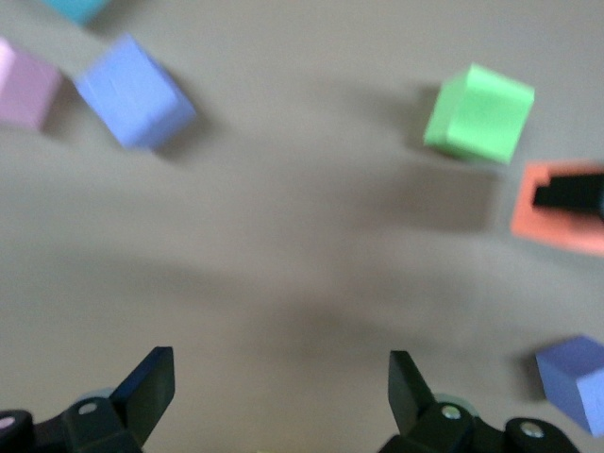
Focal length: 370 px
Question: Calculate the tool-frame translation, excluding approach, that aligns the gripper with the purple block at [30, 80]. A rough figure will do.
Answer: left 23 centimeters; up 18 centimeters

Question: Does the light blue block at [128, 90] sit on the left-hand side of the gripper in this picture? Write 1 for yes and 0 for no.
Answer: 1

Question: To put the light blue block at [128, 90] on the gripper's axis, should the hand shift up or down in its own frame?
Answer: up

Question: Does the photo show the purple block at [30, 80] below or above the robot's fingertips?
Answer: above

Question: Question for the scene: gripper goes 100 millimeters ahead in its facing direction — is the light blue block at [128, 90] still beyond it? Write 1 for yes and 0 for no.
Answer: 1

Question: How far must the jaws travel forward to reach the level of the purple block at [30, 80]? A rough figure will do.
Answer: 16 centimeters

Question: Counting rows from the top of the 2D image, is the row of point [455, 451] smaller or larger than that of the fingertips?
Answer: larger

